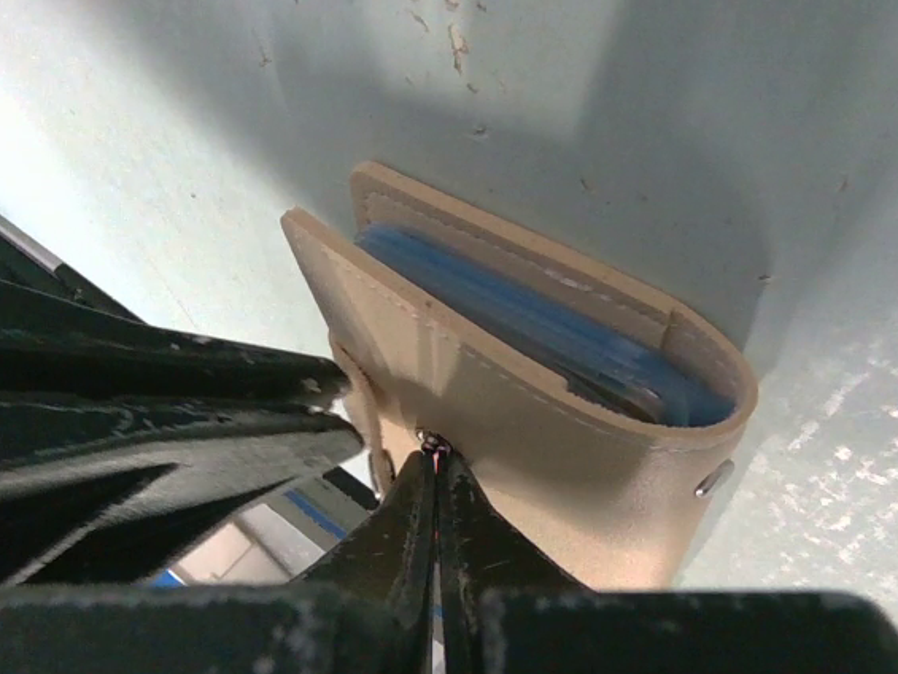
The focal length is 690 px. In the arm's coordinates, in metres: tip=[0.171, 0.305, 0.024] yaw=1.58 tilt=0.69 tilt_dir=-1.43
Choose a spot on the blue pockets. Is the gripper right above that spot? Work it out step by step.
Blue pockets: at (509, 309)
Spot straight below the gripper: (478, 418)
Gap right in the picture ≈ 0.009 m
Gap up in the picture ≈ 0.053 m
Picture right, in the arm's axes = (cos(yaw), sin(yaw)) = (cos(1.58), sin(1.58)) = (-0.009, 1.000)
Picture up, in the arm's axes = (-sin(yaw), cos(yaw)) = (-1.000, -0.009)
Move = gap right × picture right + gap up × picture up = 0.009 × (-0.009, 1.000) + 0.053 × (-1.000, -0.009) = (-0.053, 0.009) m
New position = tip + move = (0.171, 0.305) + (-0.053, 0.009) = (0.118, 0.314) m
Distance to move = √((-0.053)² + 0.009²) = 0.054 m
Lined up (within 0.02 m)? 0.054 ≥ 0.02, so no
